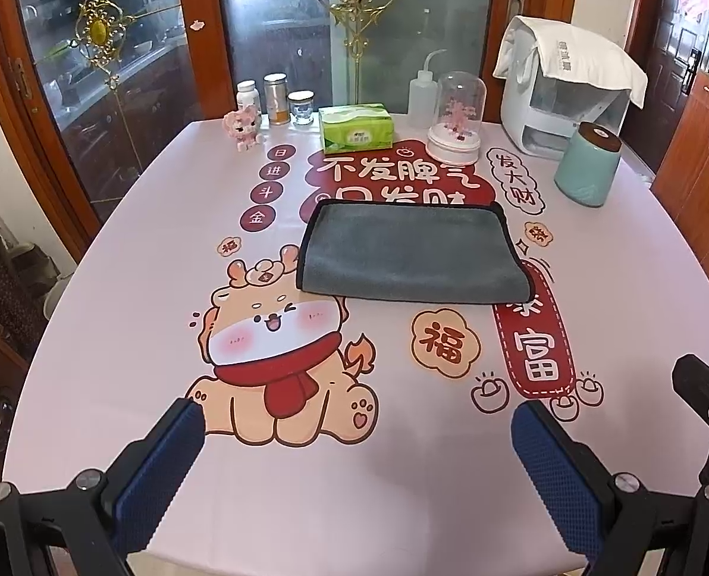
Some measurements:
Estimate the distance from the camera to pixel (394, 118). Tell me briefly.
The image puts pixel (394, 118) at a depth of 77.5 centimetres.
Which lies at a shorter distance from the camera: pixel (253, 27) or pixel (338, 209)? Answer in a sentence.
Comparing pixel (253, 27) and pixel (338, 209), the smaller distance from the camera belongs to pixel (338, 209).
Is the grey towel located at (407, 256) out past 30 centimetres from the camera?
yes
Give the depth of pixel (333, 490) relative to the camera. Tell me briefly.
The camera sees pixel (333, 490) at a depth of 30.2 centimetres.
